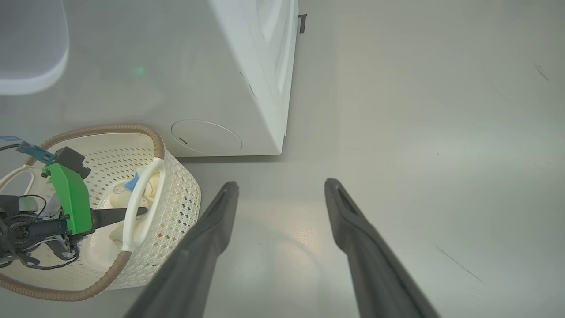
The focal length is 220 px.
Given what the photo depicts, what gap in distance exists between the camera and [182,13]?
15.9cm

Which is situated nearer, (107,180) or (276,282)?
(276,282)

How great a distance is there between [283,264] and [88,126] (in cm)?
37.1

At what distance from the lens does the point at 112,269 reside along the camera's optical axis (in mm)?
206

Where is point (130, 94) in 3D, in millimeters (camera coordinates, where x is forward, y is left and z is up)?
(254, 178, 75)

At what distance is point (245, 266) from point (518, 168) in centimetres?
42.3

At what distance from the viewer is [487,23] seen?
16.35 inches

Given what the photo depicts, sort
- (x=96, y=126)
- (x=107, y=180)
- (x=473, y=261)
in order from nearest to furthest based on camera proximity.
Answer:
1. (x=473, y=261)
2. (x=96, y=126)
3. (x=107, y=180)

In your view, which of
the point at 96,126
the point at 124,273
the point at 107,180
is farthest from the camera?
the point at 107,180

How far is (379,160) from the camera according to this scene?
13.53 inches

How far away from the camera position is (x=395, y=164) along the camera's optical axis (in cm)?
33.5

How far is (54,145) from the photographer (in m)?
0.351

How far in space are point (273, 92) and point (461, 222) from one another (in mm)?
312

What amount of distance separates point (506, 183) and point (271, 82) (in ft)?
1.176

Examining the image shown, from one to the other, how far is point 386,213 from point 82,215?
0.385 m

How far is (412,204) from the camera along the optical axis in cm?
30.4

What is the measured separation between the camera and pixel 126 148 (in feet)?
1.157

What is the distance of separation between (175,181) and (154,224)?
0.203ft

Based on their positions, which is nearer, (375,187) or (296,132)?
(375,187)

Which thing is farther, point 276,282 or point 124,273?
point 276,282

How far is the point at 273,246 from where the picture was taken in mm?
322

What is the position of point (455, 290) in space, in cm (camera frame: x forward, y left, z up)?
(25.0, -21.4, -16.2)

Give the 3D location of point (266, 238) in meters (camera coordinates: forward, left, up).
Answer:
(0.330, 0.021, -0.124)
